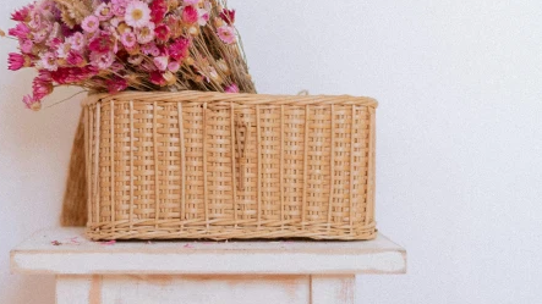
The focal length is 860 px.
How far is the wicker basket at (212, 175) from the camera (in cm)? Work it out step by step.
Endpoints: (85, 166), (374, 166)
Actual span: about 38.1 cm
Apparent span = 374 - 85 = 289 px
Depth = focal length * actual span / apparent span = 860 * 38.1 / 289 = 113.4 cm
